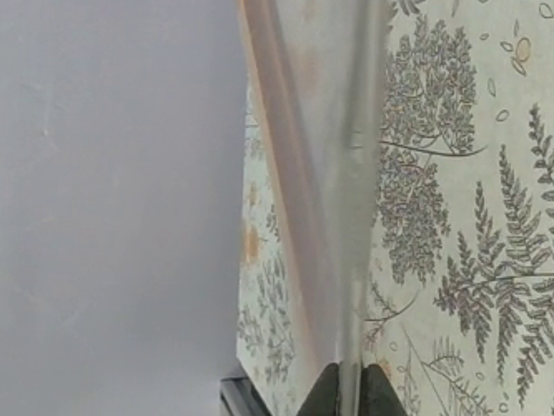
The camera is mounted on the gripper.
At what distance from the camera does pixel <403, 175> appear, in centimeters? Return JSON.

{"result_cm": 30.2}

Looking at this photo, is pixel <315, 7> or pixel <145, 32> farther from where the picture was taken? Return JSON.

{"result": "pixel <145, 32>"}

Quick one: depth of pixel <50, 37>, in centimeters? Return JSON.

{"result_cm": 58.9}

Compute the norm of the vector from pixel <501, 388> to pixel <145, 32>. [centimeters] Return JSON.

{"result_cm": 46.1}

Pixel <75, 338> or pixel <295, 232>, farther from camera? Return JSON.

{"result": "pixel <75, 338>"}

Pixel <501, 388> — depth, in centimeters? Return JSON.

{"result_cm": 22.6}

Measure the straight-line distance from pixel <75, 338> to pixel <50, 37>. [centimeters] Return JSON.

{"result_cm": 24.5}

